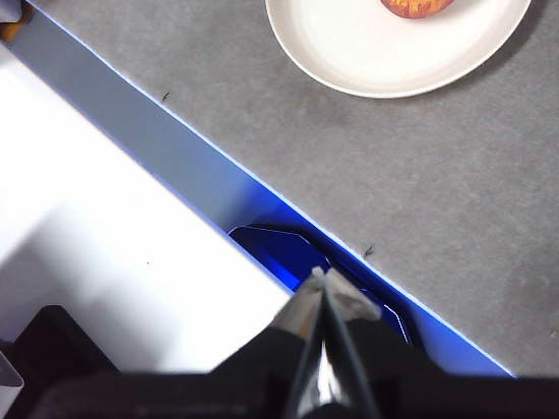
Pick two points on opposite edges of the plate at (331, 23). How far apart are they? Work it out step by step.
True size ≈ 17.9 cm
Opposite edges: (271, 25), (516, 25)
Size in pixels = 516 - 271 = 245 px
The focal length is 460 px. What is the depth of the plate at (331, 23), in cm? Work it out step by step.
Distance = focal length × true size / size in pixels = 460 × 17.9 / 245 = 33.6 cm
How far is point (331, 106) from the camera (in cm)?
35.6
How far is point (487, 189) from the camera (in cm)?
31.7
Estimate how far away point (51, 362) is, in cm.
36.3
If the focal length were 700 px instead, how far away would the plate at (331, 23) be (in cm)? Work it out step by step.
Distance = focal length × true size / size in pixels = 700 × 17.9 / 245 = 51.1 cm
